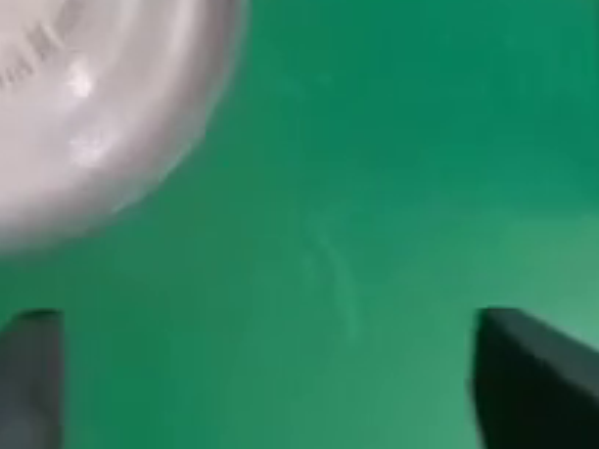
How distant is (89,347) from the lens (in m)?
0.159

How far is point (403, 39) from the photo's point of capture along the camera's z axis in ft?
0.636

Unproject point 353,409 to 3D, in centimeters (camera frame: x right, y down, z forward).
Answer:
(1.0, 3.4, 17.9)

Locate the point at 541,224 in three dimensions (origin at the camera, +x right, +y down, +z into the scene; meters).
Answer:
(0.049, 0.000, 0.203)

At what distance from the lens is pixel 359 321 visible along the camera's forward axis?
0.182m

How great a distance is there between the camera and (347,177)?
184 millimetres

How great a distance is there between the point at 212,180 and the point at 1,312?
1.74 inches

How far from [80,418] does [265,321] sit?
0.123 feet

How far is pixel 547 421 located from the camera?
9.2 centimetres

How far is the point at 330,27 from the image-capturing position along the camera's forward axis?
7.34 inches

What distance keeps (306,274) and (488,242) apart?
4.1cm

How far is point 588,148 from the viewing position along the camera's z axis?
0.691 ft

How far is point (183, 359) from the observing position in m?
0.166

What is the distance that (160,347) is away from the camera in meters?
0.164

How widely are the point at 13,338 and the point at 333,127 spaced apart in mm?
102

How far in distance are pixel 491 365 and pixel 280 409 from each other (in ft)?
0.245

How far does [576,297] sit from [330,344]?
5.8 centimetres

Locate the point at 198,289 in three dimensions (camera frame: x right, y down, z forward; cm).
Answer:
(-1.8, 1.1, 16.8)
